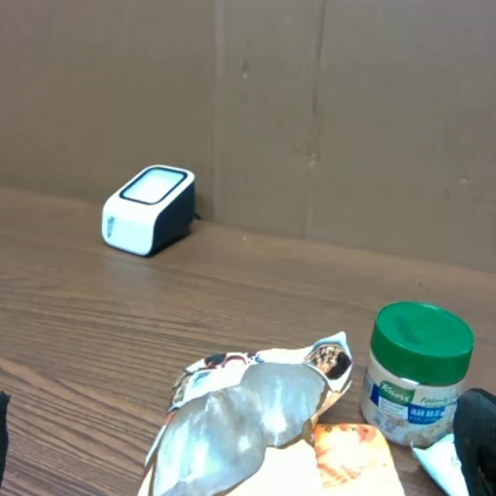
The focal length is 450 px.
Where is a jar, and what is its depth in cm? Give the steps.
Pixel: (420, 339)
Edges: (397, 443), (431, 304)
Span in the image = sqrt((431 - 397)**2 + (443 - 304)**2) = 143 px
Actual span ~ 10.1 cm
Distance from the camera = focal length * actual span / span in the image = 450 * 10.1 / 143 = 31.8 cm
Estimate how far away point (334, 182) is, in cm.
61.0
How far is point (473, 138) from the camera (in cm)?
52.4
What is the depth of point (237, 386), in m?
0.310
